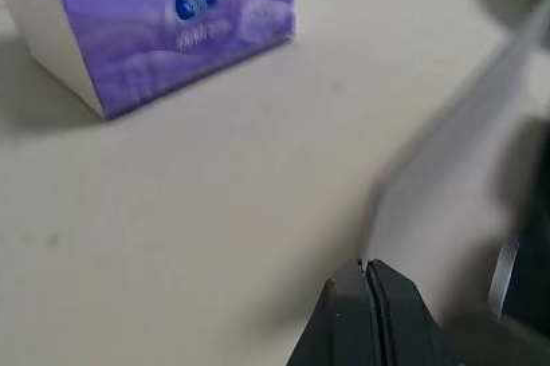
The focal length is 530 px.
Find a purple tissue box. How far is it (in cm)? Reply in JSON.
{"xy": [142, 7], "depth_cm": 22.7}
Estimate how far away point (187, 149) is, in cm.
23.8
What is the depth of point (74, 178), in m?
0.226
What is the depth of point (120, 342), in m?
0.173
